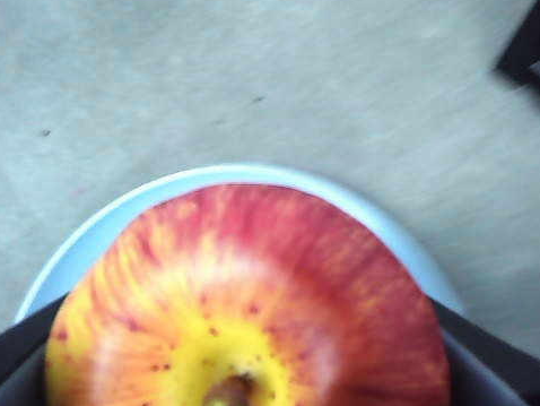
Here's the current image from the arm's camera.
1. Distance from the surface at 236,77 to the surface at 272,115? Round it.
Estimated: 3 cm.
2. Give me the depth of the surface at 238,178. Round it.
Estimated at 25 cm.
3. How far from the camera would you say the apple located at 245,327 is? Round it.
About 8 cm.
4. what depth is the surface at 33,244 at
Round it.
About 26 cm.
